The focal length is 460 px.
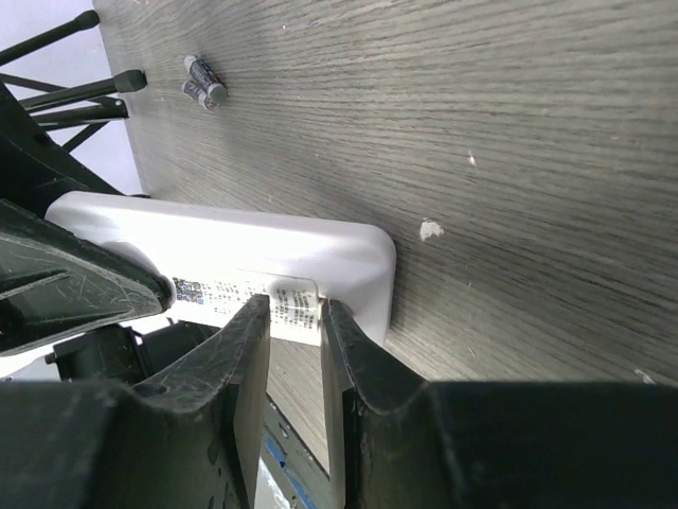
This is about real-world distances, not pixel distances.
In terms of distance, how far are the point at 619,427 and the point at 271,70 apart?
0.18m

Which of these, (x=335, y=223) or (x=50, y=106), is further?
(x=50, y=106)

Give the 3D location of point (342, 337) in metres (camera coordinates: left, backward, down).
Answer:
(-0.001, -0.104, 0.019)

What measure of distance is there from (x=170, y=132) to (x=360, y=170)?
28.2 cm

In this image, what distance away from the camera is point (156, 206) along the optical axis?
0.15 metres

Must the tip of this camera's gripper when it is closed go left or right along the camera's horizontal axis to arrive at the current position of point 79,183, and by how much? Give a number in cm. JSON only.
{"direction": "left", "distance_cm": 8.8}

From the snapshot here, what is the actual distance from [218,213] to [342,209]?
0.05 meters

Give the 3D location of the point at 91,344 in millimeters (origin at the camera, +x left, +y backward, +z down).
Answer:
(246, -434, 89)

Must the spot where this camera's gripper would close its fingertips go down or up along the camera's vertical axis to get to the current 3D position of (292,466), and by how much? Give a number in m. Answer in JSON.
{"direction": "down", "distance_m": 0.145}

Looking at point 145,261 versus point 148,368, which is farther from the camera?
point 148,368

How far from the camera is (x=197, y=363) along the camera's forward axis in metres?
0.09

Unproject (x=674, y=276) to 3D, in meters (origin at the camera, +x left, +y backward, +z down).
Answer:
(-0.058, -0.084, 0.004)

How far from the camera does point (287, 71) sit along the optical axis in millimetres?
179

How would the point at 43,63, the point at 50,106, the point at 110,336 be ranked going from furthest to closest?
the point at 43,63, the point at 110,336, the point at 50,106

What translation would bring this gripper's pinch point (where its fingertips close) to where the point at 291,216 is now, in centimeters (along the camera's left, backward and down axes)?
(0.1, -0.3, -3.0)

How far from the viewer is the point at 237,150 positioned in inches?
9.90

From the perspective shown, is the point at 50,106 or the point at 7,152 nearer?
the point at 7,152

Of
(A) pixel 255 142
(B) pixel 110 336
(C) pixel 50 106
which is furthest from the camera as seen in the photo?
(B) pixel 110 336

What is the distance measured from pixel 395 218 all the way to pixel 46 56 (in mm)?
583

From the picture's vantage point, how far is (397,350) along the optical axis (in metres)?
0.17

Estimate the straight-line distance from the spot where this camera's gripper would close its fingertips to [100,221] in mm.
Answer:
75

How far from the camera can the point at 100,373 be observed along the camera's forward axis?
423mm

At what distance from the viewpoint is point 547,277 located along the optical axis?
0.348 ft

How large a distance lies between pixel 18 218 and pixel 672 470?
6.99 inches

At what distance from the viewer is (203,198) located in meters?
0.35

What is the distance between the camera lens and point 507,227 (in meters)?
0.11

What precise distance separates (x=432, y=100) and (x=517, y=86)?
25mm
